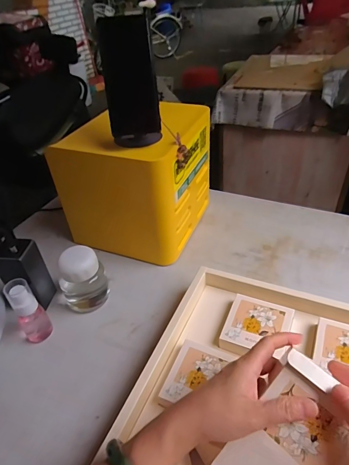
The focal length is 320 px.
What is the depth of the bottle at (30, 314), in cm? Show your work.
Edges: (13, 279), (44, 340)
Real size ≈ 10.4 cm
Size in the image = √((44 - 13)² + (340 - 279)²) = 68 px
Depth = focal length × real size / size in the image = 320 × 10.4 / 68 = 48.9 cm
